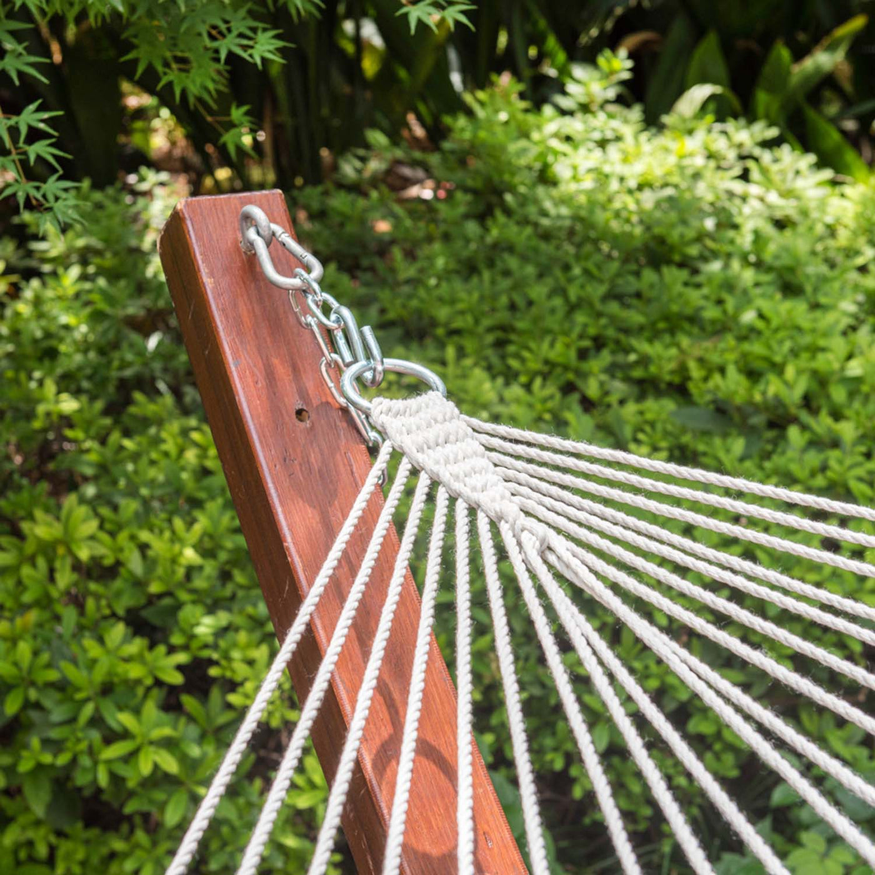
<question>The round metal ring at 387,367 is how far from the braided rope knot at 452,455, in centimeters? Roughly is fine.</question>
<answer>7</answer>
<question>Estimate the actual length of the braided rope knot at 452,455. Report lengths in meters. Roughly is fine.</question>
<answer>0.14</answer>
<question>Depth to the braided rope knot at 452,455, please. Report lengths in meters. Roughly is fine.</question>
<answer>0.77</answer>
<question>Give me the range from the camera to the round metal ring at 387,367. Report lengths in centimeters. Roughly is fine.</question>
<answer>79</answer>
